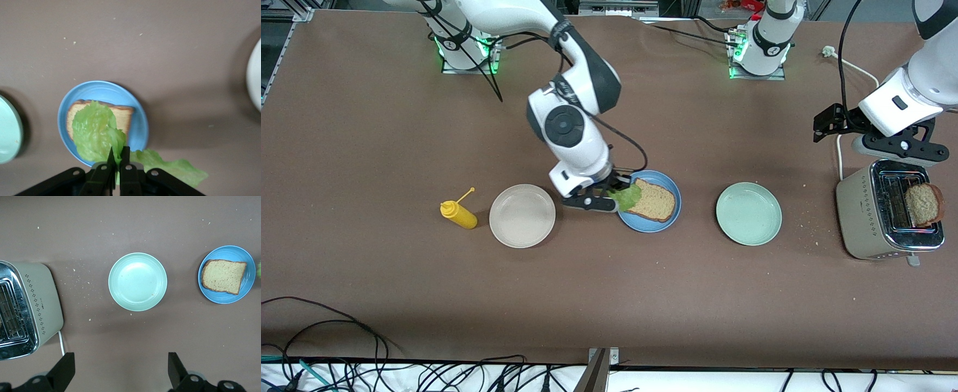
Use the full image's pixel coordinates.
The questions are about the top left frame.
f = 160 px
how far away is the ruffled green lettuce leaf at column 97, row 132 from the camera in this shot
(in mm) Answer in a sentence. Relative to the camera, the ruffled green lettuce leaf at column 97, row 132 sits at a depth of 160 mm.
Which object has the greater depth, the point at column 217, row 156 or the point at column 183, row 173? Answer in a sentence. From the camera's viewpoint, the farther of the point at column 217, row 156 and the point at column 183, row 173 is the point at column 217, row 156.
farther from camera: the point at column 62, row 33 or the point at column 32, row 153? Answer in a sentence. Given the point at column 62, row 33 and the point at column 32, row 153, the farther one from the lens is the point at column 32, row 153.
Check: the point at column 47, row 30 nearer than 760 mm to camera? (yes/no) yes
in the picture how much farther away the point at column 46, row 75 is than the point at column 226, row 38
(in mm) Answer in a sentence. The distance from the camera to the point at column 46, row 75 exceeds that to the point at column 226, row 38 by 93 mm.
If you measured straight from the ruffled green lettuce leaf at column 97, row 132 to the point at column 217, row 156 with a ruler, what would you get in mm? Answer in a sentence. Going straight from the ruffled green lettuce leaf at column 97, row 132 to the point at column 217, row 156 covers 284 mm.
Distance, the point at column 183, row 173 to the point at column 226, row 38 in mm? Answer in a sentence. The vector from the point at column 183, row 173 to the point at column 226, row 38 has a length of 246 mm.
